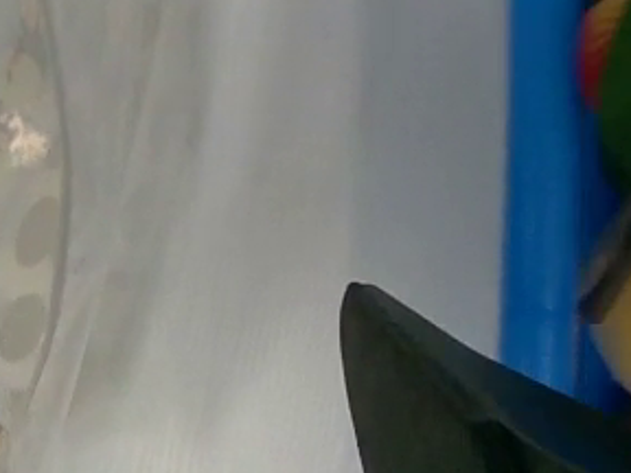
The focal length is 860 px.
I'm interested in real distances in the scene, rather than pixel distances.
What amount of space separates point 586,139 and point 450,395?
15.1 cm

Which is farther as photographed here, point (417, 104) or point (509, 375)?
point (417, 104)

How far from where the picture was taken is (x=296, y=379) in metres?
0.375

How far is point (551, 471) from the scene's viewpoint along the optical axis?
76mm

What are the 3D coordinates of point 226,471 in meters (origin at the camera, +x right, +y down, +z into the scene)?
(-0.040, 0.104, 0.383)

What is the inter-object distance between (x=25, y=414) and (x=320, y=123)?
0.635 ft

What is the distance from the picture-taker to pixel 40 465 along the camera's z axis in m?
0.404

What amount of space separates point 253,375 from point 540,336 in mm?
171

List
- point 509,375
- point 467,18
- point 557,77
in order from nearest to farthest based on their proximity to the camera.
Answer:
point 509,375
point 557,77
point 467,18

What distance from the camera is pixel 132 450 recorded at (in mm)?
393

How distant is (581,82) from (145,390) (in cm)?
24.5

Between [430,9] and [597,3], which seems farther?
[430,9]

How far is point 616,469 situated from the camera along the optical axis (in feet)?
0.253

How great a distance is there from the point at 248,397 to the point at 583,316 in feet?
0.563

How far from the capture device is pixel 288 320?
0.376 m

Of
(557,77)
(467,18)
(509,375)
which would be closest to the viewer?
(509,375)

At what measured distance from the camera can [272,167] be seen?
37.6cm

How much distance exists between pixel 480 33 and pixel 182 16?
0.425 ft

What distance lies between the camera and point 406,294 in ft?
1.197

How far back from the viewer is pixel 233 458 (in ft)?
1.254

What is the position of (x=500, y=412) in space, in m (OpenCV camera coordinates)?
(0.019, 0.018, 0.093)

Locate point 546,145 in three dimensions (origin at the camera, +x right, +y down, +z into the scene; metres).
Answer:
(0.058, -0.024, 0.232)
